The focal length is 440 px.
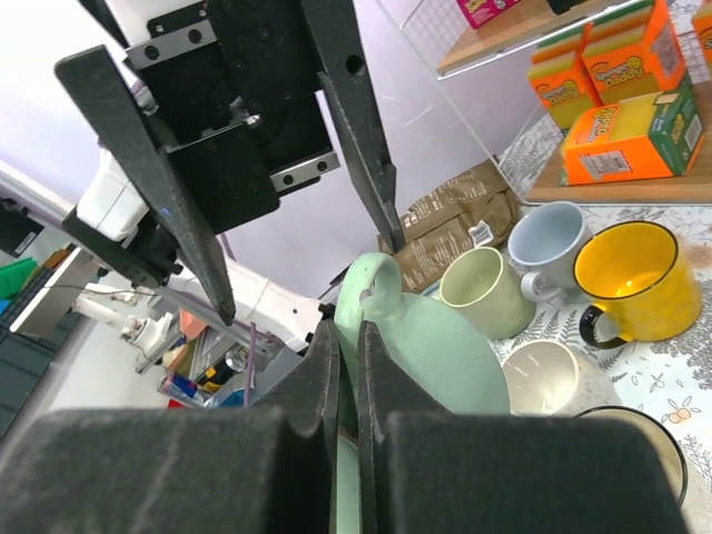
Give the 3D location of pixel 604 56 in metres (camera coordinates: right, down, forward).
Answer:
(0.302, -0.263, 0.526)

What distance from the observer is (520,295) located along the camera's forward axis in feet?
1.66

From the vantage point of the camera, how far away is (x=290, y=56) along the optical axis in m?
0.19

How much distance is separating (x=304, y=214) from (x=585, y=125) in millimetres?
501

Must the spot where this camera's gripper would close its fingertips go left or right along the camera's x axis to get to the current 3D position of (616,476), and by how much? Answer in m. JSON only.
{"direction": "right", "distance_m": 0.020}

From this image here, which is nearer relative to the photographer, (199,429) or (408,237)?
(199,429)

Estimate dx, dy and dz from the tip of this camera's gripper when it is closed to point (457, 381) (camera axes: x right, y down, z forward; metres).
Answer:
(0.038, 0.021, 0.010)

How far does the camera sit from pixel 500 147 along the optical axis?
32.68 inches

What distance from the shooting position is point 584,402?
0.36 meters

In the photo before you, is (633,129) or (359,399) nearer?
(359,399)

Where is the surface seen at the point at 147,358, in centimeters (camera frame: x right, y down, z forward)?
(-69.6, 28.9, 144.7)

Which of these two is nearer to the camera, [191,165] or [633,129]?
[191,165]

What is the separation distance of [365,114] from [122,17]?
0.10m

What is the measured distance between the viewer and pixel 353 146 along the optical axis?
0.592 ft

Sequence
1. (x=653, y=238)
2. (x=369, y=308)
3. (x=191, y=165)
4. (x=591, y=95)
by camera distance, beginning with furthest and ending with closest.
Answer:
(x=591, y=95) > (x=653, y=238) > (x=191, y=165) > (x=369, y=308)

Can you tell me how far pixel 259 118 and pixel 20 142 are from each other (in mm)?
726

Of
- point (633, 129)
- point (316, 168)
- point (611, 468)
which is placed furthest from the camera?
point (633, 129)

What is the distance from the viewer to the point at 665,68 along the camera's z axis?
51.2 centimetres

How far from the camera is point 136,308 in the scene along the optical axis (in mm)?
1494

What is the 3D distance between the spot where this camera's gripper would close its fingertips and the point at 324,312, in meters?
0.45

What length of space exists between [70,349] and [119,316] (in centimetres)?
163.4

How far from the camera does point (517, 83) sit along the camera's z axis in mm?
771

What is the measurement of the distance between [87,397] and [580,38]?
295.2 cm

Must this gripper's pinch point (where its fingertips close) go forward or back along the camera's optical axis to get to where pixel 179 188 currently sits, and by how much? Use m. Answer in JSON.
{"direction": "forward", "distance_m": 0.030}

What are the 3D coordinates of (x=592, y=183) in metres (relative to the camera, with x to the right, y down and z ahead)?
(0.310, -0.117, 0.571)

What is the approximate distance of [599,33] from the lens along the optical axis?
53.4 centimetres

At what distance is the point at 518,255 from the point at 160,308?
55.04 inches
